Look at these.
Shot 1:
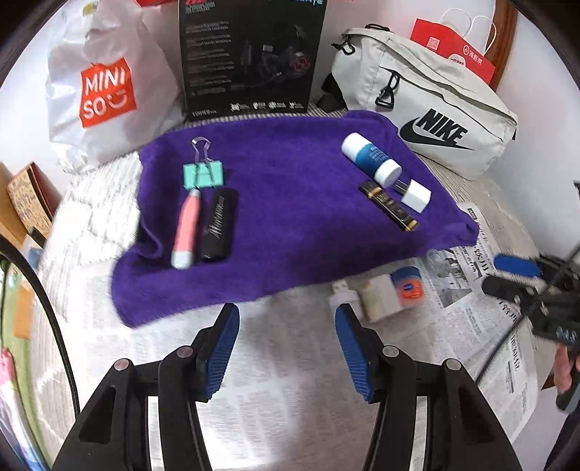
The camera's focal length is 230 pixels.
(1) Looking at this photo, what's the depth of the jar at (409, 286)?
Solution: 167 mm or so.
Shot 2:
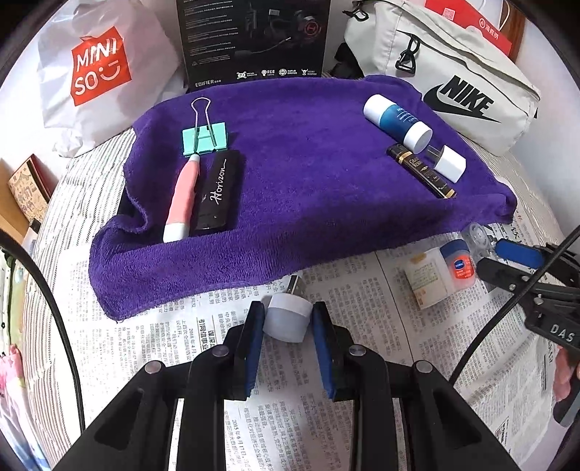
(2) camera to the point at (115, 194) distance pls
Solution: I'd estimate 171 mm.
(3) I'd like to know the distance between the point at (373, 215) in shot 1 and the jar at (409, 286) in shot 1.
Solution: They're about 89 mm apart.
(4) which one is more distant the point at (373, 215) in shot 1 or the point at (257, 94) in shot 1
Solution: It would be the point at (257, 94) in shot 1.
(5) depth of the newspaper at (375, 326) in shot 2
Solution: Roughly 121 mm.
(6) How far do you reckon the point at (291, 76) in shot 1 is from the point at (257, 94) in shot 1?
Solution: I get 63 mm.
